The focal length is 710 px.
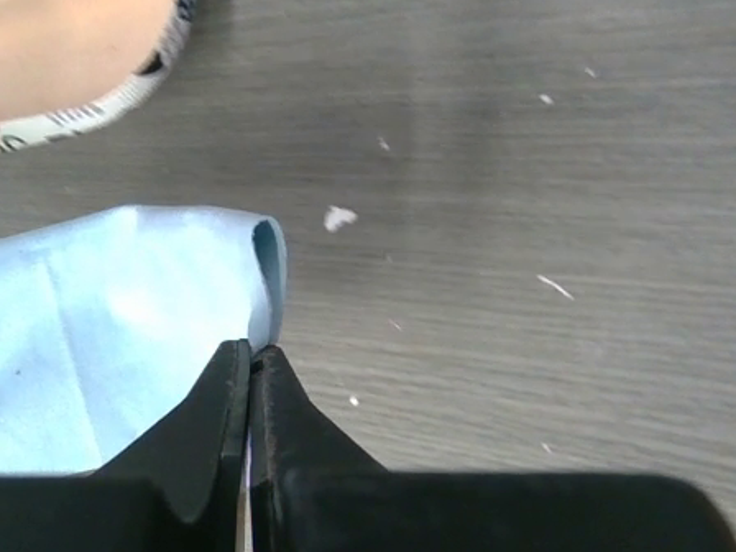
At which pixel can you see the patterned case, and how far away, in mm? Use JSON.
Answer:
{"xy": [0, 50], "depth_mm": 223}

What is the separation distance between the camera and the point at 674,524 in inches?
1.39

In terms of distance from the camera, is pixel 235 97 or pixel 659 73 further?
pixel 235 97

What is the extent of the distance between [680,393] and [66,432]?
0.162m

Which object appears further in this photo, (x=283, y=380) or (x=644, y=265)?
(x=644, y=265)

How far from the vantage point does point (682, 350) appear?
19.9 centimetres

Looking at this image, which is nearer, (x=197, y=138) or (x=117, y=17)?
(x=117, y=17)

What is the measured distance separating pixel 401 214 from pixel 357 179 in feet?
0.054

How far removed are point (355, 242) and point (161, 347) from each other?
8.1cm

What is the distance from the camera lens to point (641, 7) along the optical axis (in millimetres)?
175

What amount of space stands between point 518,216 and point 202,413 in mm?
125

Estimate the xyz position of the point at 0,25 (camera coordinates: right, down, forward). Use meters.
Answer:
(-0.124, -0.085, 0.224)

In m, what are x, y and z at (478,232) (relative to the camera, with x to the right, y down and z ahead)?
(0.030, -0.012, 0.206)

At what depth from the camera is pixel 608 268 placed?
198 millimetres

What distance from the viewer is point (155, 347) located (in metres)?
0.157

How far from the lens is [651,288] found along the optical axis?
19.6cm

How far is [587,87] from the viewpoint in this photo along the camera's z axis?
184mm

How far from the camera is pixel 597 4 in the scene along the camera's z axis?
177mm
